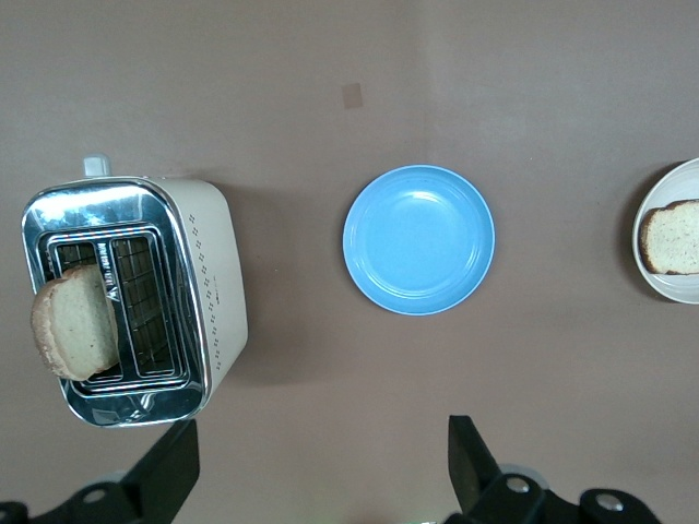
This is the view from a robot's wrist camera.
Operator: If y grows downward from the top of the photo, does the toaster at pixel (158, 237) have a smaller y than the slice at pixel (73, 322)? Answer in JSON.
Robot: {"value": "yes"}
Operator: If the image were displayed upside down on a monitor, which of the toaster at pixel (158, 237) or the slice at pixel (73, 322) would a viewer see further up the screen? Answer in JSON.
Robot: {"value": "the slice"}
